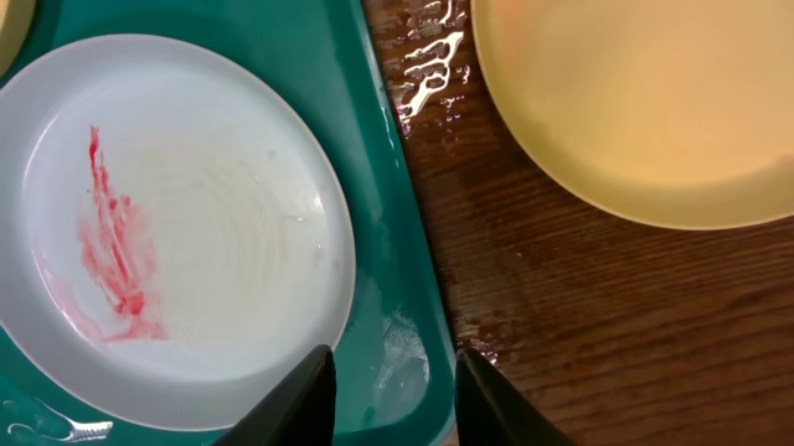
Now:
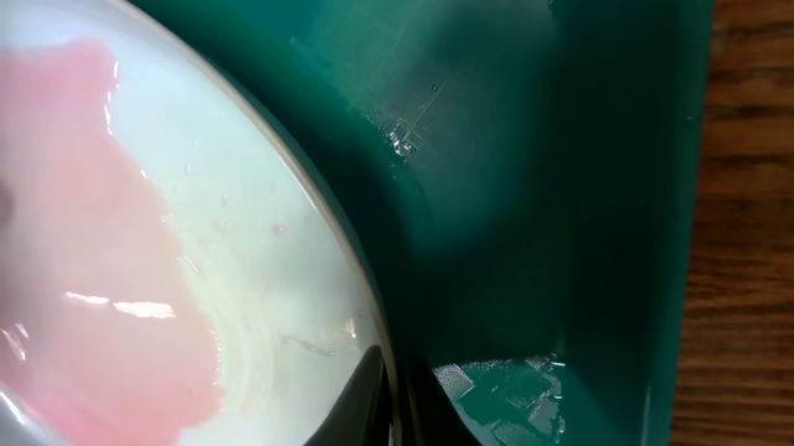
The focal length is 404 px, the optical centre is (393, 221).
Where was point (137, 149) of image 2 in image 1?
[159, 149]
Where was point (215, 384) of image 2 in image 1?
[209, 281]
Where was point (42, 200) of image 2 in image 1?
[100, 191]
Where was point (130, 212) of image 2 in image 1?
[155, 185]
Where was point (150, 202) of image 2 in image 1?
[167, 177]
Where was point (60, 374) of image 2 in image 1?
[105, 309]
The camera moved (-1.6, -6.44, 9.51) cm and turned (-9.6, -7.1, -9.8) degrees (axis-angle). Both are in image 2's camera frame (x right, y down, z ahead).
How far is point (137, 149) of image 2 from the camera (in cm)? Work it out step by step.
Match in image 1: (159, 149)
Lens distortion: small
With the camera's turn undone = (159, 149) rotated by (9.6, 7.1, 9.8) degrees = (232, 48)
Parallax in y = 48 - 149 = -101 px
Pixels from centre = 48 - 221 = -173 px
Depth = (focal length · move down - pixels from centre · move ahead) / parallax = (404 · (-6.44) - (-173) · 9.51) / (-101) = (-2601.76 - (-1645.23)) / (-101) = -956.53 / (-101) = 9.5 cm
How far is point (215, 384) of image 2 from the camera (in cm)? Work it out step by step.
Match in image 1: (209, 281)
Lens distortion: small
With the camera's turn undone = (209, 281) rotated by (9.6, 7.1, 9.8) degrees = (266, 186)
Parallax in y = 186 - 384 = -198 px
Pixels from centre = 186 - 221 = -35 px
Depth = (focal length · move down - pixels from centre · move ahead) / parallax = (404 · (-6.44) - (-35) · 9.51) / (-198) = (-2601.76 - (-332.85)) / (-198) = -2268.91 / (-198) = 11.5 cm
